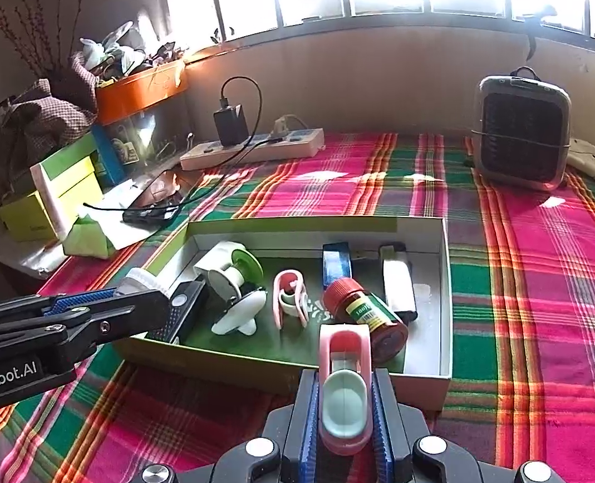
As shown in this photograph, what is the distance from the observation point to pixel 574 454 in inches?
4.37

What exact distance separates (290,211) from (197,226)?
0.343 ft

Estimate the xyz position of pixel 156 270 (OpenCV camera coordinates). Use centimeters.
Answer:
(-12.9, 2.3, 29.2)

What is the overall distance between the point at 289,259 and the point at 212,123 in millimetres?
575

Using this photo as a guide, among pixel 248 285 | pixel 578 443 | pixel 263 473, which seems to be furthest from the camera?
pixel 248 285

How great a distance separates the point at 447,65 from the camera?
0.491m

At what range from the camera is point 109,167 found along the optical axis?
0.675 metres

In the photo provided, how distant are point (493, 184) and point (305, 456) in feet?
1.316

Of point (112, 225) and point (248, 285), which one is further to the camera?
point (112, 225)

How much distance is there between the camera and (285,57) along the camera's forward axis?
0.610 meters

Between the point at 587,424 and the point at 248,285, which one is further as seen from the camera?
the point at 248,285

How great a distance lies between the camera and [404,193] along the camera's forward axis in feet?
1.234

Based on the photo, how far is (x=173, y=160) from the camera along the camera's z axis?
2.293ft

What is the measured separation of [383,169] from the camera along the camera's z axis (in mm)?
441

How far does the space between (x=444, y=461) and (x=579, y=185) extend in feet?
1.535

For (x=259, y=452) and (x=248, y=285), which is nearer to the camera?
(x=259, y=452)

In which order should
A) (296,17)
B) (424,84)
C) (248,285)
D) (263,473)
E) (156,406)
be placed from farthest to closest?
(296,17)
(424,84)
(248,285)
(156,406)
(263,473)

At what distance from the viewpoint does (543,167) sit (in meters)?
0.316

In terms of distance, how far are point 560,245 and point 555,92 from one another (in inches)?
7.01

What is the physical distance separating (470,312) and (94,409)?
0.963 ft

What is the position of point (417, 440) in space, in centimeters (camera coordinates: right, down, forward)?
(2.8, 4.7, 6.8)

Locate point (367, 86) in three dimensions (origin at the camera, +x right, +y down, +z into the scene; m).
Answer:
(0.118, -0.288, 0.574)

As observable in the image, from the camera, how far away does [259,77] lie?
655 millimetres
